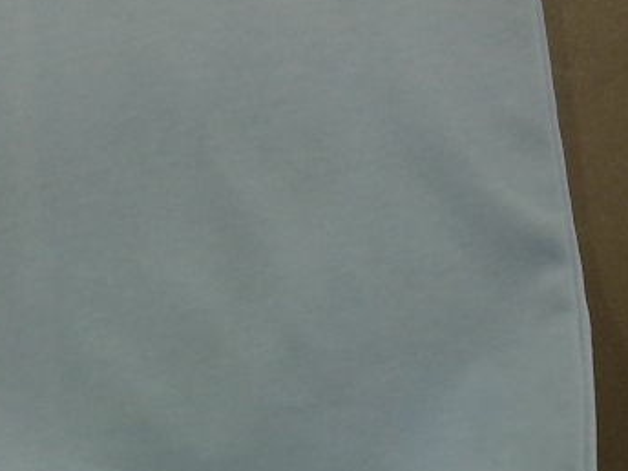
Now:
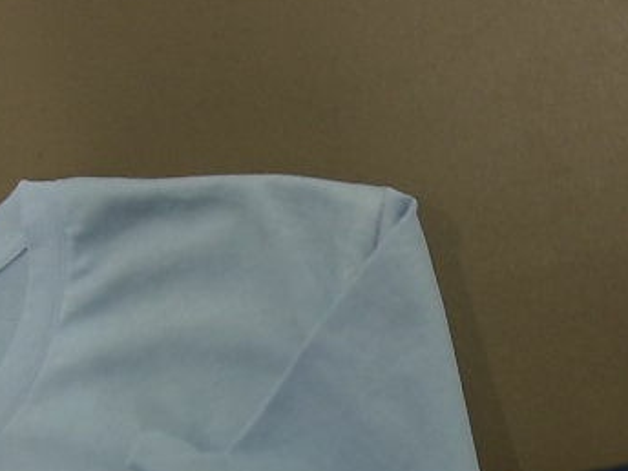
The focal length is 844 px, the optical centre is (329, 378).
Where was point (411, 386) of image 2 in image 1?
out of view
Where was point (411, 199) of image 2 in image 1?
out of view
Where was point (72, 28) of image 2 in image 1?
out of view
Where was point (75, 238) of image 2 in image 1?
out of view
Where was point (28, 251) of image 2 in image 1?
out of view
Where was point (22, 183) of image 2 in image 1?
out of view
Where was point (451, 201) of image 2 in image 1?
out of view
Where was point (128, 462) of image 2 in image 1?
out of view
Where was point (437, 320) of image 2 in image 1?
out of view
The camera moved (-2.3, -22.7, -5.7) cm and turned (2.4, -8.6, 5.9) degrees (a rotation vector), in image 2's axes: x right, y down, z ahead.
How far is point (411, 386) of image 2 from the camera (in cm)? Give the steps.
Match in image 1: out of view, so can't triangulate
Estimated depth ≈ 30.8 cm
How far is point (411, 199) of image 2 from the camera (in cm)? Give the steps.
Match in image 1: out of view, so can't triangulate
Estimated depth ≈ 32.3 cm
